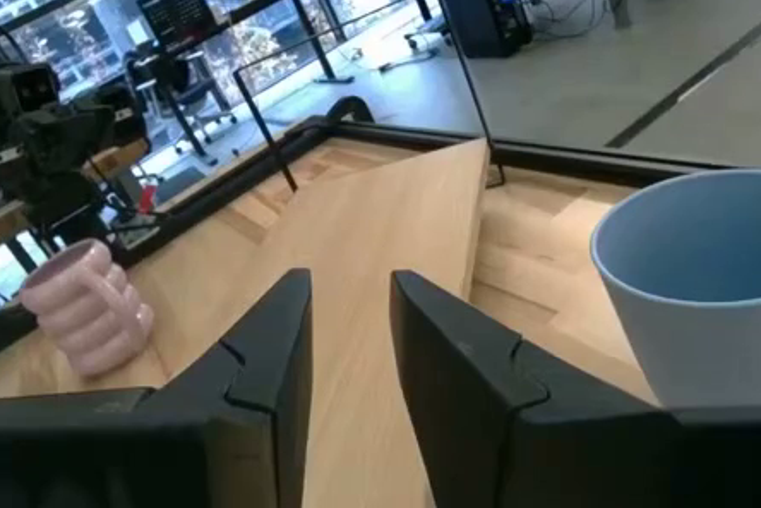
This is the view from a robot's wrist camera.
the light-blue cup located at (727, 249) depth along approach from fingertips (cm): 10.7
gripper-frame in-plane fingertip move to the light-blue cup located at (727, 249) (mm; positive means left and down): (-158, 43)
